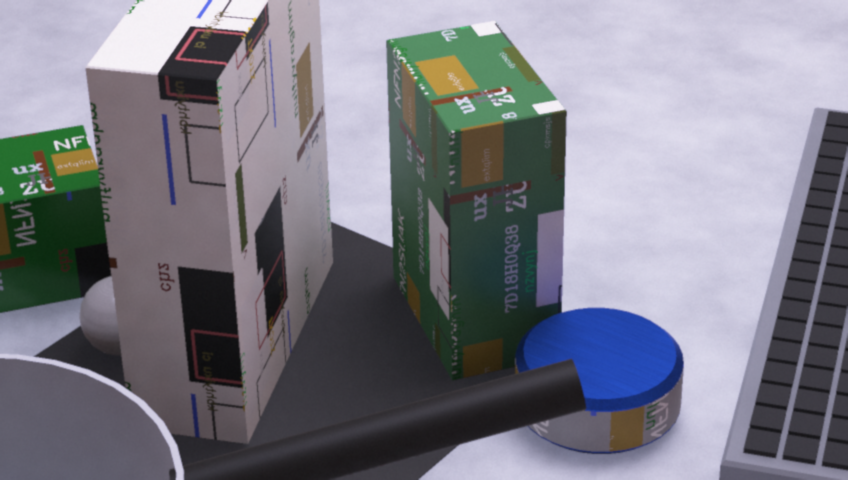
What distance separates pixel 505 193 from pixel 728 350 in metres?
0.165

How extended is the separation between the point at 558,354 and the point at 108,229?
0.234 m

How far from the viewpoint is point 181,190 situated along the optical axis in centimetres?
93.7

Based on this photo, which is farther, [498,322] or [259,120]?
[498,322]

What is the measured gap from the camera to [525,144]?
99.0cm

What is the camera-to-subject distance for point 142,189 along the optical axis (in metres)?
0.941

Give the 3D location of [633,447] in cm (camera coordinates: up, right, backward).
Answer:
(-10.3, 10.4, -100.0)

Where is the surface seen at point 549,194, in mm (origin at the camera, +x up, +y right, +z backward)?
(23, 63, -1011)

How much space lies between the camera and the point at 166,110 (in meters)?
0.914

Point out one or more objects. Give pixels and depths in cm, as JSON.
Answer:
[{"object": "box", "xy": [212, 200], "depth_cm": 93.6}]

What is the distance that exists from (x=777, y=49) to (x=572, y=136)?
182 millimetres

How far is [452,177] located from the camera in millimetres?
986

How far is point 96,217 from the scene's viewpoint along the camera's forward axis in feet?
3.612

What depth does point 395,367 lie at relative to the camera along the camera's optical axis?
1.067 m

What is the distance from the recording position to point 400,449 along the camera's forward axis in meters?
0.821

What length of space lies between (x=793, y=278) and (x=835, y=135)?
0.518 ft

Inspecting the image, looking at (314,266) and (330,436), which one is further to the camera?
(314,266)

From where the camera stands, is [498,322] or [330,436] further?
[498,322]
